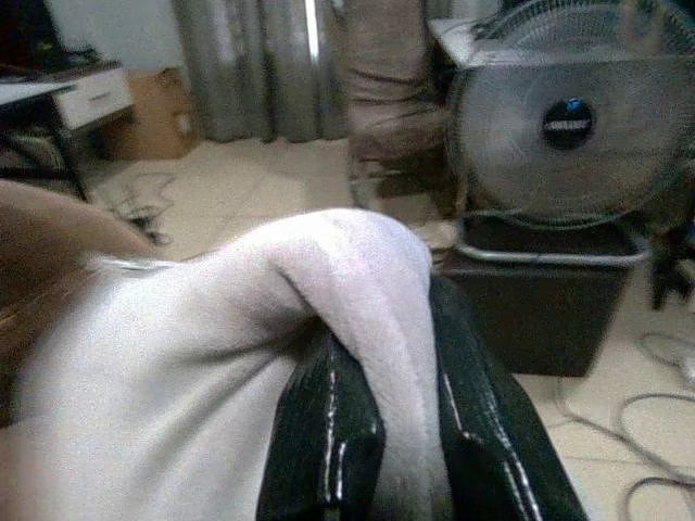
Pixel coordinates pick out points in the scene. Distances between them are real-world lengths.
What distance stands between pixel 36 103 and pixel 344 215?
121.7 centimetres

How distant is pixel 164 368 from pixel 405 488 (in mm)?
63

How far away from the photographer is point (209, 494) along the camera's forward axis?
94 mm

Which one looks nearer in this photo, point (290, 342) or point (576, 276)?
point (290, 342)

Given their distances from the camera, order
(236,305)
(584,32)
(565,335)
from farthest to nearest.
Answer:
(565,335) → (584,32) → (236,305)

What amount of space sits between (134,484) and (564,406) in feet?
3.44

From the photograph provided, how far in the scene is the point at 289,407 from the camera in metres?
0.06

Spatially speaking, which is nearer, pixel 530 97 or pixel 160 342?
pixel 160 342

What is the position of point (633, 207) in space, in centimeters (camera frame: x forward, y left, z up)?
(86.7, -55.6, 10.7)

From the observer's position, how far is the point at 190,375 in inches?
3.82

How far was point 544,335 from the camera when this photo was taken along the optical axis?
96.9 cm

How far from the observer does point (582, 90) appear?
2.559 ft

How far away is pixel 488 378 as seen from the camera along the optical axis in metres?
0.06

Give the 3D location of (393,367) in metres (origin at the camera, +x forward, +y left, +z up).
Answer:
(0.063, -0.006, -0.015)

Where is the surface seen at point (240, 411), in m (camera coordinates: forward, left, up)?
(0.095, 0.024, -0.032)

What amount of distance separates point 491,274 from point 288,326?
877 mm

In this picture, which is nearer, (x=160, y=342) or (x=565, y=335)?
(x=160, y=342)

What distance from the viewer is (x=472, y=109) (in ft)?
2.82

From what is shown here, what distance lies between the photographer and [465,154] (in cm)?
90.7

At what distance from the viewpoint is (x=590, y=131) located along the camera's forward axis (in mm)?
794

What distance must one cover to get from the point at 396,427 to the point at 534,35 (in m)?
0.91

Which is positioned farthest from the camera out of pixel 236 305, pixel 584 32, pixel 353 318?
pixel 584 32

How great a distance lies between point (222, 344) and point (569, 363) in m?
1.07
